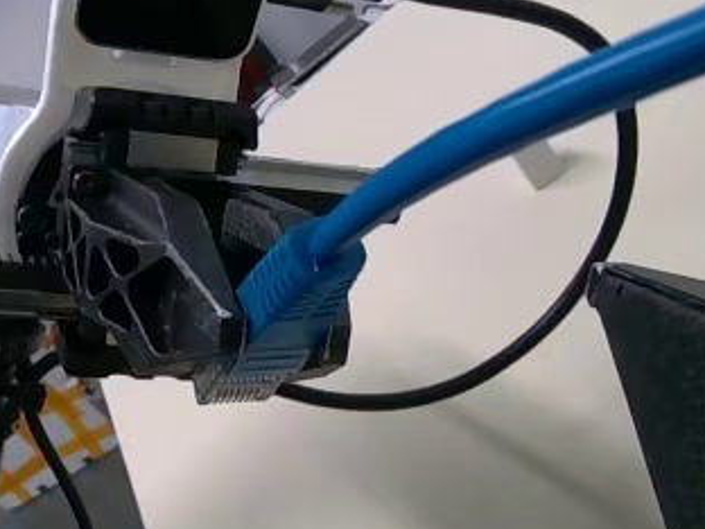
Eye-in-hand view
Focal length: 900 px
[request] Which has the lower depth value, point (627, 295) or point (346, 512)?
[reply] point (627, 295)
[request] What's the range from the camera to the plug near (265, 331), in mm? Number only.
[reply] 105
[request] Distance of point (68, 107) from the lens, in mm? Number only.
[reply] 190
